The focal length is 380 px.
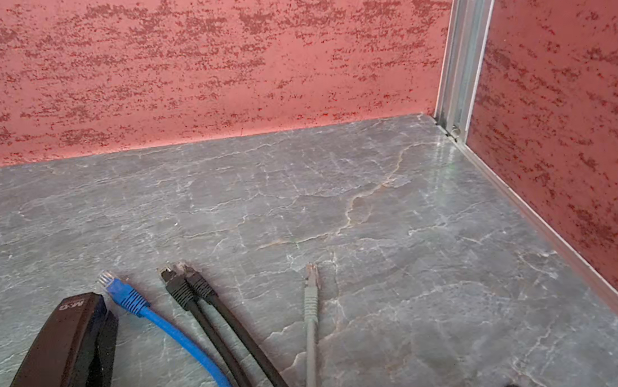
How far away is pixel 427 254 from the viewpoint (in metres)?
0.292

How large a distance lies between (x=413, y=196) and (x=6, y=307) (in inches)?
12.97

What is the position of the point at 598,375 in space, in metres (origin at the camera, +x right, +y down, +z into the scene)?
(0.162, 0.095, 0.215)

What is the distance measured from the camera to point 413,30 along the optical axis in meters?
0.456

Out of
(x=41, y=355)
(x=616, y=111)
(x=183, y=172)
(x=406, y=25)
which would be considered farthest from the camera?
(x=406, y=25)

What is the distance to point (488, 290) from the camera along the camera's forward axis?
0.263m

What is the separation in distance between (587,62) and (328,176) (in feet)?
0.782

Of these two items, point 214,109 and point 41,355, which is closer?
point 41,355

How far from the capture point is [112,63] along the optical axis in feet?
1.344

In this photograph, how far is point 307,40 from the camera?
43.6 cm

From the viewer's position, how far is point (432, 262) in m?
0.286

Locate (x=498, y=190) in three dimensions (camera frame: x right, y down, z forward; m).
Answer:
(0.172, -0.002, 0.349)

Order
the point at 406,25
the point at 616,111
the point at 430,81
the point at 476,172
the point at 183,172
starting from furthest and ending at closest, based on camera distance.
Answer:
1. the point at 430,81
2. the point at 406,25
3. the point at 183,172
4. the point at 476,172
5. the point at 616,111

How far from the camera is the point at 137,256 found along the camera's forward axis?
302 millimetres

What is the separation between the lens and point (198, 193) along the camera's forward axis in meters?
0.364

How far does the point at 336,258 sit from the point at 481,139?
0.292 metres

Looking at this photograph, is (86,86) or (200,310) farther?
(86,86)

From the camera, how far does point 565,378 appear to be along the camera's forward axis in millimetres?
214

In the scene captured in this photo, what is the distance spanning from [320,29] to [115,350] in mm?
357

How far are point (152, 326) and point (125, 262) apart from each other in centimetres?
7.0

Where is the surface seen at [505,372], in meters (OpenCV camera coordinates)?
(0.112, 0.095, 0.218)

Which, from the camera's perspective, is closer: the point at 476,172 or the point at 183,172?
the point at 476,172

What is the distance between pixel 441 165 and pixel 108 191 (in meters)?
0.332
